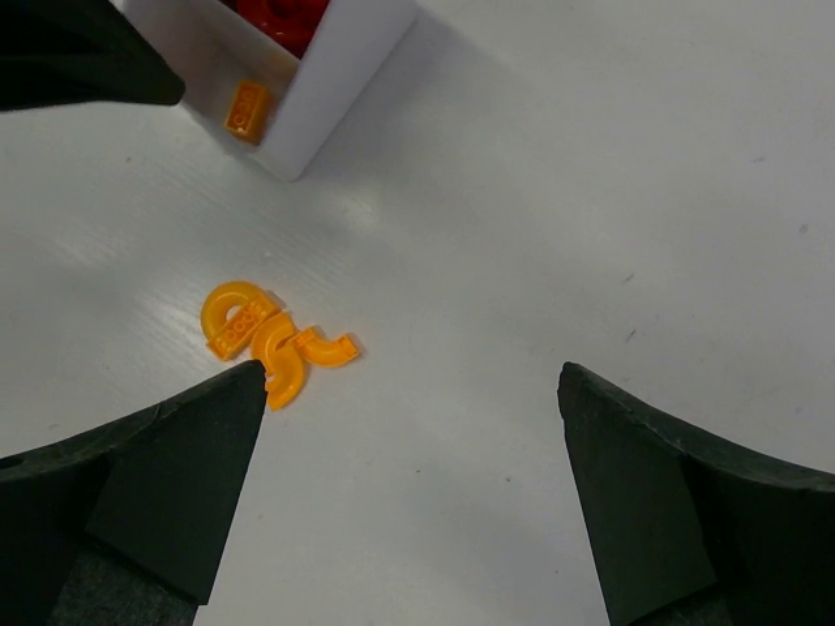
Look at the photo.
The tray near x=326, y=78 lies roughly 7 inches from the fingertips.
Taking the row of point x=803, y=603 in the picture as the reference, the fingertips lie above it.
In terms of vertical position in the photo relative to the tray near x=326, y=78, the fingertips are further down.
